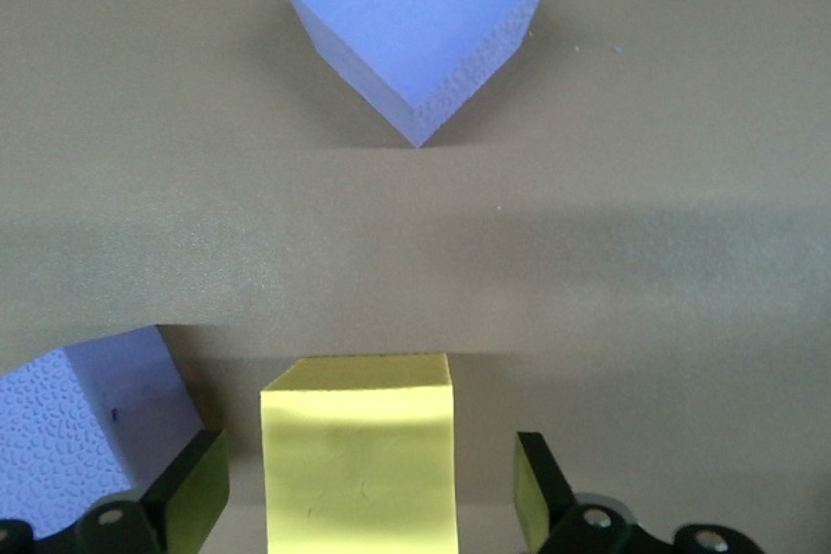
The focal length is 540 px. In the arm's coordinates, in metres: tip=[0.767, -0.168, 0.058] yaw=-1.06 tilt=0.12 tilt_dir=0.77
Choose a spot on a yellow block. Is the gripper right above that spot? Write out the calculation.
Yellow block: pixel (360, 474)
Going straight down, the gripper lands at: (370, 466)
Error right in the image ~ -0.003 m
Error up in the image ~ -0.002 m
Image right, in the arm's axes = (cos(yaw), sin(yaw)) = (cos(-1.06), sin(-1.06)) = (0.489, -0.872)
Image up, in the arm's axes = (-sin(yaw), cos(yaw)) = (0.872, 0.489)
Move = error right * image right + error up * image up = -0.003 * (0.489, -0.872) + (-0.002) * (0.872, 0.489) = (-0.003, 0.002) m
Target = tip + move = (0.767, -0.168) + (-0.003, 0.002) = (0.764, -0.166) m
Length of the move = sqrt((-0.003)**2 + 0.002**2) = 0.004 m
Lined up (within 0.02 m)? 0.004 < 0.02, so yes
